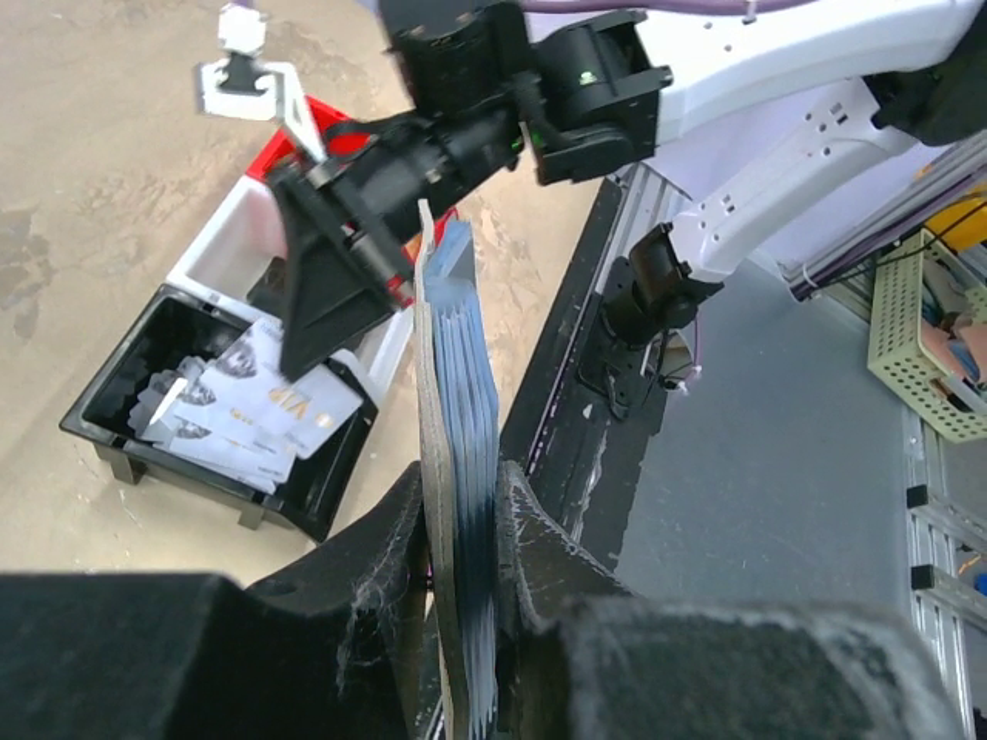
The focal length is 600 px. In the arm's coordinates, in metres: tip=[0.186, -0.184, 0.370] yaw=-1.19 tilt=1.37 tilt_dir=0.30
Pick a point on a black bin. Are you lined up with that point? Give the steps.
Black bin: pixel (176, 327)
Going straight down, the gripper lands at: (299, 634)
Error right in the image ≈ -0.128 m
Error up in the image ≈ 0.201 m
Image right, in the arm's axes = (cos(yaw), sin(yaw)) = (cos(-1.19), sin(-1.19)) = (0.372, -0.928)
Image up, in the arm's axes = (-sin(yaw), cos(yaw)) = (0.928, 0.372)
Move = error right * image right + error up * image up = -0.128 * (0.372, -0.928) + 0.201 * (0.928, 0.372) = (0.139, 0.194) m
New position = tip + move = (0.186, -0.184) + (0.139, 0.194) = (0.325, 0.010) m
Distance to move = sqrt(0.139^2 + 0.194^2) = 0.239 m
Lined up (within 0.02 m)? 0.239 >= 0.02, so no
